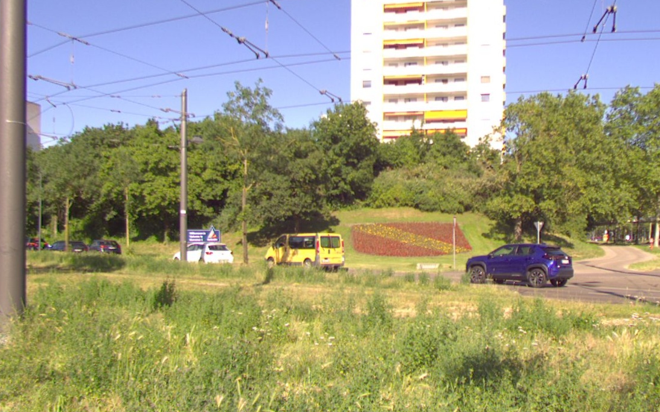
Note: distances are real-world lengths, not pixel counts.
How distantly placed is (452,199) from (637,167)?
1189 inches

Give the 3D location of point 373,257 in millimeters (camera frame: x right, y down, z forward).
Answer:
(3119, 3551, 42474)

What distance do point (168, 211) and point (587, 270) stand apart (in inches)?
1740

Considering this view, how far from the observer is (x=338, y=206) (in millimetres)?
54313

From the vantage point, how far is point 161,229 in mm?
63062

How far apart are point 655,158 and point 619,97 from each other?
8790 mm

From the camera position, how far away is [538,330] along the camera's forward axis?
866cm

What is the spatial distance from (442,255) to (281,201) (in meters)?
12.1

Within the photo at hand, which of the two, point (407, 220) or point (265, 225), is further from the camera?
point (407, 220)

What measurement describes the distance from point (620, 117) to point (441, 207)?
35509 mm

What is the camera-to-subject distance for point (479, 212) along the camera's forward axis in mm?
52856

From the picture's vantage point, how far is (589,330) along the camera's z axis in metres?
8.92

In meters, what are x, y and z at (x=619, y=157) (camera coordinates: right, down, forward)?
(32.59, -5.31, 65.20)

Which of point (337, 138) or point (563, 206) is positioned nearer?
point (563, 206)

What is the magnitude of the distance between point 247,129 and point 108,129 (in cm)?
4516

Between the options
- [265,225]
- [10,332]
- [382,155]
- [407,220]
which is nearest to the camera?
[10,332]

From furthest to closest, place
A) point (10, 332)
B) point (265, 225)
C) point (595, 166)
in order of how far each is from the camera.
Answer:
point (595, 166), point (265, 225), point (10, 332)

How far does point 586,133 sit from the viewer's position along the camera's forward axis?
2799 inches

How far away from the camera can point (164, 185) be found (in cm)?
5396

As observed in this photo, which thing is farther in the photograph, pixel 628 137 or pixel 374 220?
pixel 628 137

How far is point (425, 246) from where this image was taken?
44.8m

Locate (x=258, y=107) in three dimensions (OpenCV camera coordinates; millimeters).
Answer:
(-2833, -3874, 25037)

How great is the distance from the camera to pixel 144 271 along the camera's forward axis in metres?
24.4
